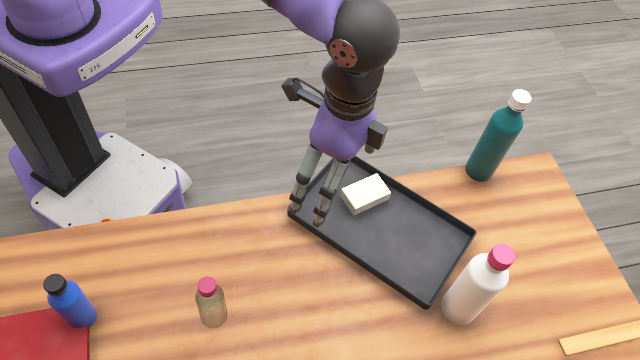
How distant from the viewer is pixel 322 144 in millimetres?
627

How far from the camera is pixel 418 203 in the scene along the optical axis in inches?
39.36

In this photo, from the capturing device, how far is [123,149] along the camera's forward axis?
63.82 inches

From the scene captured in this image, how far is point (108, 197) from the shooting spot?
152.3cm

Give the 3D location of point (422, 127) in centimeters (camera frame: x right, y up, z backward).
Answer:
(40.9, 20.9, -210.5)

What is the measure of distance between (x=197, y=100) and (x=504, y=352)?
5.153 ft

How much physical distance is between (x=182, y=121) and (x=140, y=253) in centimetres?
119.2

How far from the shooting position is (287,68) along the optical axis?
222.3 cm

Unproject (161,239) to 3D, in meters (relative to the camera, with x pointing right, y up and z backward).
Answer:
(-0.276, -0.103, -0.918)

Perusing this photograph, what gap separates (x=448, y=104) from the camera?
2.187 metres

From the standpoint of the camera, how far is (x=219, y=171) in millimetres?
1905

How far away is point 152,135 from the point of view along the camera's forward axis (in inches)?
77.53

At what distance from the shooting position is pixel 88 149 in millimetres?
1514

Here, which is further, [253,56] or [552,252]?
[253,56]

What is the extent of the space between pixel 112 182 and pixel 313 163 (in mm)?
1077

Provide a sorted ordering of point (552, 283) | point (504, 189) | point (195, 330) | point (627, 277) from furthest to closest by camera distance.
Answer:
point (627, 277)
point (504, 189)
point (552, 283)
point (195, 330)

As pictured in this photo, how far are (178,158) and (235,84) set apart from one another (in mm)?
420

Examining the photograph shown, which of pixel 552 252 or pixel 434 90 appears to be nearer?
pixel 552 252

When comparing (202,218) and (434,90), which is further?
(434,90)

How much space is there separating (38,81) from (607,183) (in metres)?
1.948

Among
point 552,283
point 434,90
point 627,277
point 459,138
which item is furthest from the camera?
point 434,90

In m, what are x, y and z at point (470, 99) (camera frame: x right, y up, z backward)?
(0.631, 0.338, -2.214)

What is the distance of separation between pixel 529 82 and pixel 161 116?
155.7 cm
